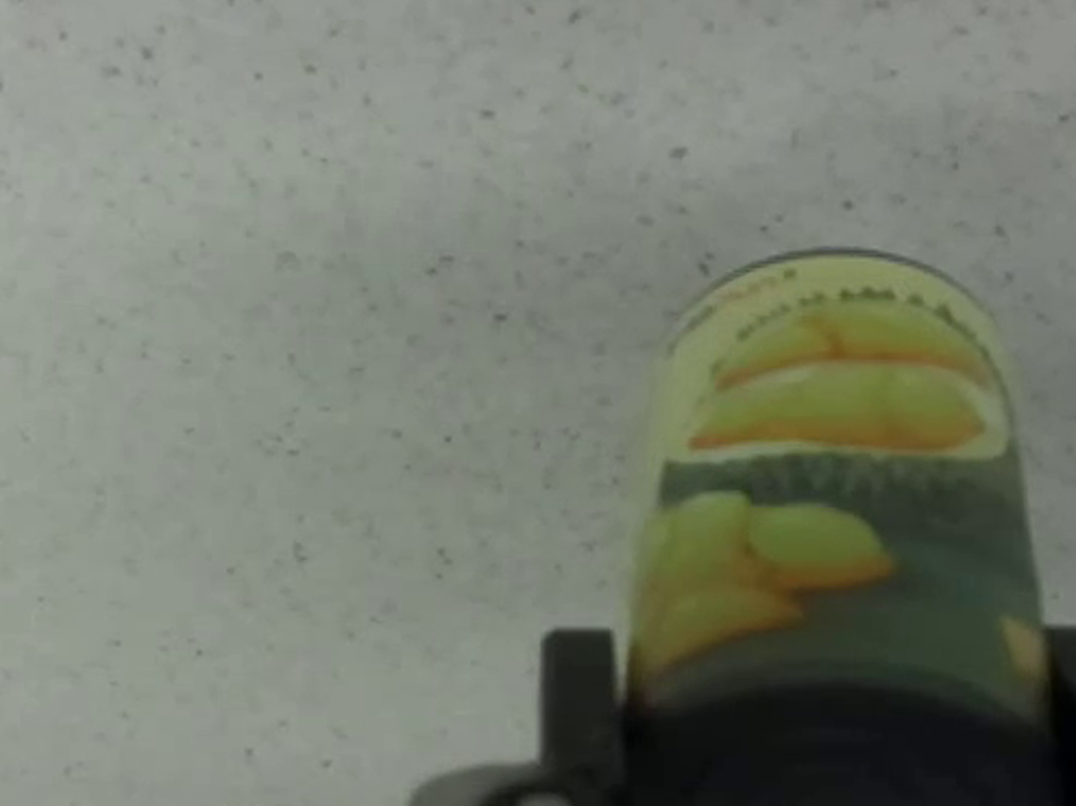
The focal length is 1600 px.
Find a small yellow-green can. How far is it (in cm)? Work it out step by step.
Pixel: (839, 778)
Opposite edges: (630, 585), (1037, 585)
Size in pixels = 1037 - 630 = 407 px
True size ≈ 4.1 cm
Distance = focal length · true size / size in pixels = 1600 · 4.1 / 407 = 16.1 cm
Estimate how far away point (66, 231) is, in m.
0.310
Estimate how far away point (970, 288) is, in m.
0.289
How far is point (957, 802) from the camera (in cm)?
15.1
